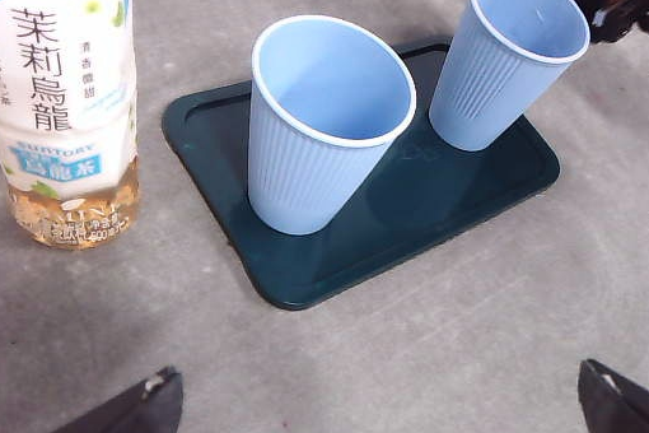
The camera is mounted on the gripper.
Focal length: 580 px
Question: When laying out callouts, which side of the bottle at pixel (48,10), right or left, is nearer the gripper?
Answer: right

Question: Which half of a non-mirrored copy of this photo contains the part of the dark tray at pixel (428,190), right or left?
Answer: right

